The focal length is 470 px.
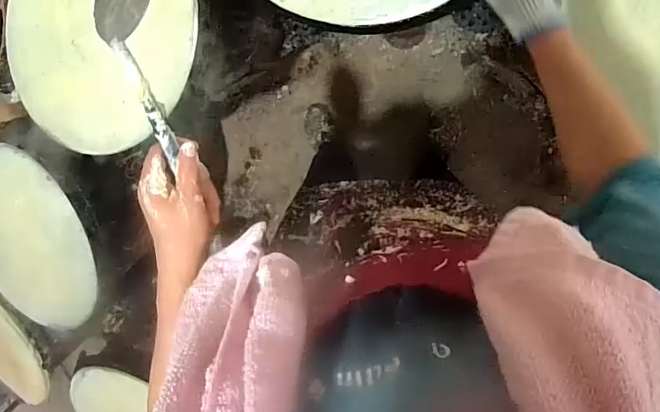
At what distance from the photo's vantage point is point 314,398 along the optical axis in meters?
0.24

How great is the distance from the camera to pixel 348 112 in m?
1.33

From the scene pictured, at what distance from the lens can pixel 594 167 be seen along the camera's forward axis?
37.6 centimetres

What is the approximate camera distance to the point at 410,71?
1.26m

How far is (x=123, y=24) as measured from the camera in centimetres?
38.5

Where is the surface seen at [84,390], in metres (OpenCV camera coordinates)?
(-0.549, 0.431, 0.887)

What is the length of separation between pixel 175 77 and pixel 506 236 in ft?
1.55

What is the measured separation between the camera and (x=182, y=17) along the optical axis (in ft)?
1.80

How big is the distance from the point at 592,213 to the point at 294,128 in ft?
3.64

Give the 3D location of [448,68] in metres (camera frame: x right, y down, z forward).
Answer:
(0.335, -0.383, 1.244)

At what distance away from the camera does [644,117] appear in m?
0.50

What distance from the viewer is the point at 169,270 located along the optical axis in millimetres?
400

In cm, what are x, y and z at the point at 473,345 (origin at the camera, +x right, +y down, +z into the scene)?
(7.9, 8.0, 24.4)

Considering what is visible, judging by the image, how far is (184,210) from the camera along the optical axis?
1.273 feet
